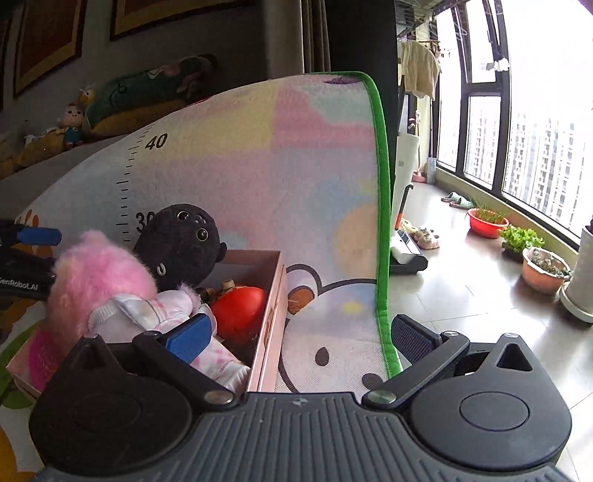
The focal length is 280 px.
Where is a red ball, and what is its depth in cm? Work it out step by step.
Position in the image: (241, 312)
Edge pixels: (229, 341), (243, 285)
Apparent size = √((243 - 229)² + (341 - 285)²) = 58 px
True size ≈ 4.1 cm
Depth = focal length × true size / apparent size = 280 × 4.1 / 58 = 19.8 cm
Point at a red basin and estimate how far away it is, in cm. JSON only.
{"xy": [487, 226], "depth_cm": 163.6}
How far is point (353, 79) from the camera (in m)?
0.286
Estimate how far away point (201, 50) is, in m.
0.848
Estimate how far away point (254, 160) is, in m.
0.259
